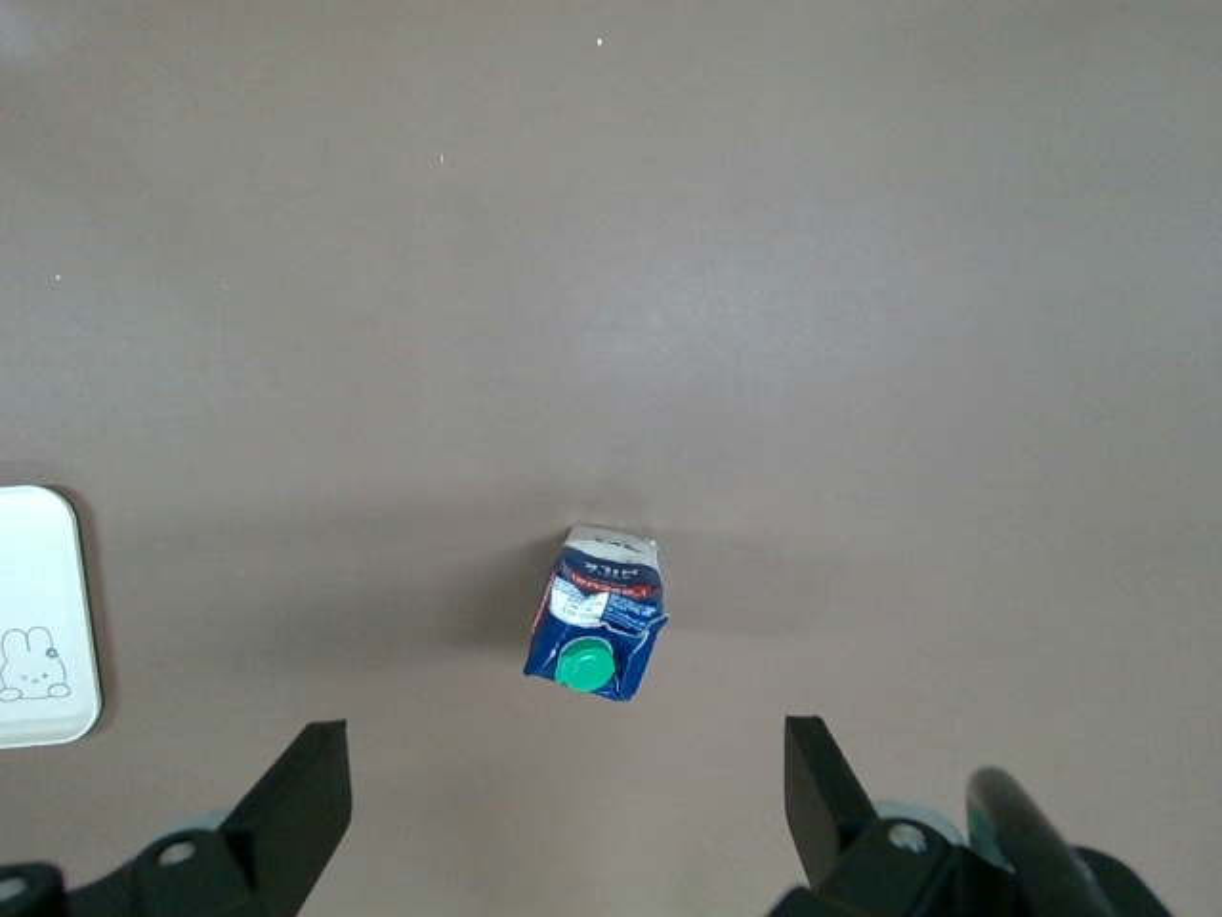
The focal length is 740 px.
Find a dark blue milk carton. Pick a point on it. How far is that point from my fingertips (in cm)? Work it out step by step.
Where the fingertips would meet: at (567, 730), depth ≈ 16.4 cm
Dark blue milk carton: at (600, 619), depth ≈ 42.4 cm
Forward = object depth - fingertip depth = 42.4 - 16.4 = 26.0 cm
Right of the fingertips ≈ 0.2 cm
Down from the fingertips ≈ 3.1 cm
Straight-line distance = sqrt(forward^2 + right^2 + down^2) = sqrt(26.0^2 + 0.2^2 + 3.1^2) = 26.2 cm
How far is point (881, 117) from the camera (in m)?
0.59
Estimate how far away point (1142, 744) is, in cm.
65.0
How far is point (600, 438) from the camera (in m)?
0.61
